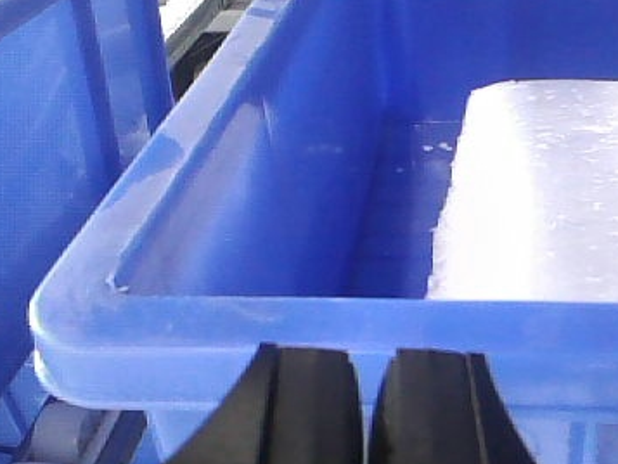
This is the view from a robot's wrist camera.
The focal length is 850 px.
**How far do you reckon pixel 310,9 is from the blue crate at 331,319? (Unit: mm)**
272 mm

**Estimate the camera's range to the blue crate at 331,319. (Unit: mm)**
133 mm

**does pixel 423,111 exceed 500 mm in distance from the camera**
yes

**is pixel 450,354 further away than 40 mm from cam**
yes

**Am I right that pixel 212,312 is closer to the camera than pixel 319,354, or not?**
no

